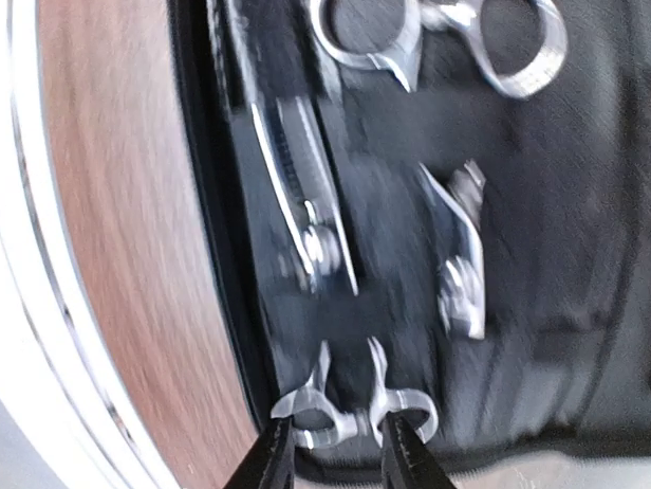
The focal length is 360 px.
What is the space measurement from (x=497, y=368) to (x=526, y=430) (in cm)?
4.5

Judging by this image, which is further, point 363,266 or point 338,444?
point 338,444

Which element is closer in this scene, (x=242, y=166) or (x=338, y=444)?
(x=242, y=166)

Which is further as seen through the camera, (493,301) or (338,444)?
(338,444)

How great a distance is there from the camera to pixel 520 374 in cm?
10.5

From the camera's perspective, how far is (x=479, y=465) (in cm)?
12.5

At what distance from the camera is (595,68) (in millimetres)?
68

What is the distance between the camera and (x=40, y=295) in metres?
0.12

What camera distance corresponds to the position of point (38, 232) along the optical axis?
10.7 cm

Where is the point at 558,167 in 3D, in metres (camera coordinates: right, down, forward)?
(0.062, -0.020, 0.080)

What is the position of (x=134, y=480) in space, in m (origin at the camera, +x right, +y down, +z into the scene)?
(-0.123, 0.150, 0.173)

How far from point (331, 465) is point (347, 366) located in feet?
0.18

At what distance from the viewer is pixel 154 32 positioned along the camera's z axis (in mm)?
79

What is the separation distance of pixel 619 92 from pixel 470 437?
130 mm

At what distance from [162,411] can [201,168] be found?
0.11 meters

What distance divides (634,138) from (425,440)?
125 millimetres

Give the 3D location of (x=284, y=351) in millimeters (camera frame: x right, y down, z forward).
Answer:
(-13, 33, 108)

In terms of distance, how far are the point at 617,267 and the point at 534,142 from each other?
1.99 inches

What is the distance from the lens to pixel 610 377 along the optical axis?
99 millimetres

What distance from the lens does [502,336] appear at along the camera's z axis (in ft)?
0.33

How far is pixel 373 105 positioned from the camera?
81mm
